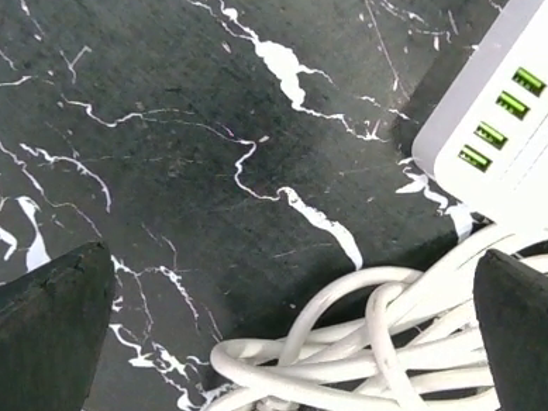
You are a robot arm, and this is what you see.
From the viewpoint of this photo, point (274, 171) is 24 cm away.
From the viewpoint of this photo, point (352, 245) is 25 cm away.
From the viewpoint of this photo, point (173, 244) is 25 cm away.
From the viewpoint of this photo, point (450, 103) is 22 cm away.
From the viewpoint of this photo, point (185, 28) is 22 cm away.
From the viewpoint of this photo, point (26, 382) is 11 cm away.
